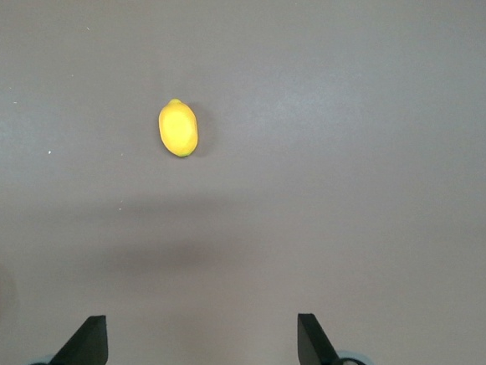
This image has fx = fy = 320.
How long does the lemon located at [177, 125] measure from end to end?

About 4 inches

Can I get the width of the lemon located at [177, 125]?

About 2 inches

